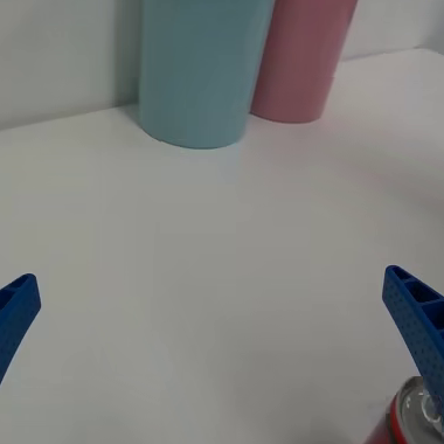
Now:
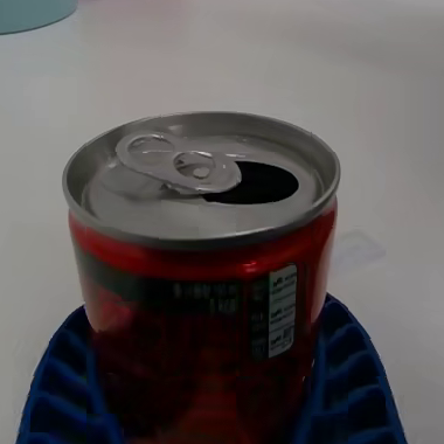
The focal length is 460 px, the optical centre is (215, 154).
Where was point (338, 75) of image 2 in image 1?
out of view
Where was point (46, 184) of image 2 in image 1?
[258, 304]
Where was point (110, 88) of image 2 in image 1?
[285, 224]
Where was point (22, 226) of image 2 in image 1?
[250, 336]
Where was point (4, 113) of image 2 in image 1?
[217, 233]
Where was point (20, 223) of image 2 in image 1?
[248, 334]
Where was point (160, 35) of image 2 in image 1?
[314, 175]
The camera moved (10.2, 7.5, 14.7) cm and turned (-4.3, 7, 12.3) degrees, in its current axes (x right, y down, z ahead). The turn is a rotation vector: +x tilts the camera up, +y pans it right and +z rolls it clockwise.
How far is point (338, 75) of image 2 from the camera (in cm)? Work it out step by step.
Match in image 1: out of view, so can't triangulate
Depth by eye: about 36.4 cm
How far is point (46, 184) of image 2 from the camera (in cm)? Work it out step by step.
Match in image 1: (258, 304)
Lens distortion: small
With the camera's turn undone = (258, 304) rotated by (4.3, -7, -12.3) degrees = (228, 260)
Parallax in x = 228 - 46 = 182 px
Pixels from centre = 228 - 215 = 13 px
Depth = (focal length * move right - pixels from centre * move ahead) / parallax = (460 * 10.2 - 13 * 14.7) / 182 = (4692 - 191.1) / 182 = 4500.9 / 182 = 24.7 cm
